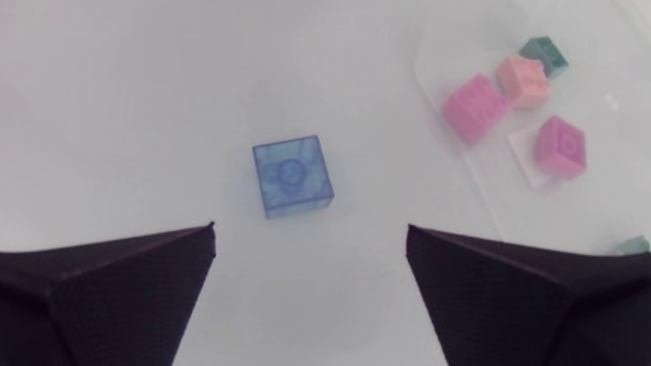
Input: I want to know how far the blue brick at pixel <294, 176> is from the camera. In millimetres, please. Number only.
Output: 155
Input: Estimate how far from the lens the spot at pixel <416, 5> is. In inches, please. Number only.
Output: 9.3
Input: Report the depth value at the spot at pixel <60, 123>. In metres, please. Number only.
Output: 0.166
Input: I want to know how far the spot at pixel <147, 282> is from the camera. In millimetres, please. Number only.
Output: 67
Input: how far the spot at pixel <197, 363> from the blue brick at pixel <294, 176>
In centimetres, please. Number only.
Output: 10.3
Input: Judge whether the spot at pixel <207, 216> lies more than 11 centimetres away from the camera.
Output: yes
